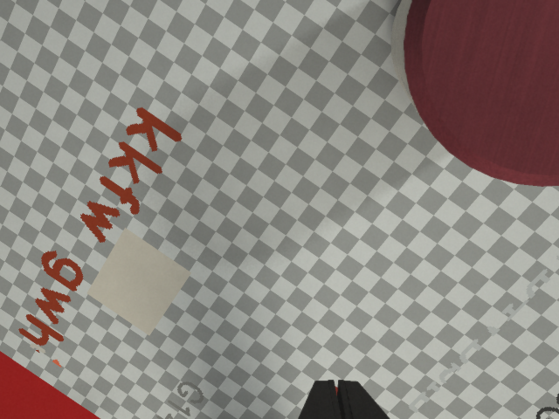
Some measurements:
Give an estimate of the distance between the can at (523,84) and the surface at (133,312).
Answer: 23.9 centimeters
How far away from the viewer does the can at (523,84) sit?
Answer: 13.1 centimeters
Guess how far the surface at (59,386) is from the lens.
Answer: 32.7 centimeters
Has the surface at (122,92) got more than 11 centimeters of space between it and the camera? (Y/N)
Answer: Y
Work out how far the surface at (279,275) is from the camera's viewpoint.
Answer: 28.0 centimeters
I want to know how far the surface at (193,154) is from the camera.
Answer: 26.7 centimeters
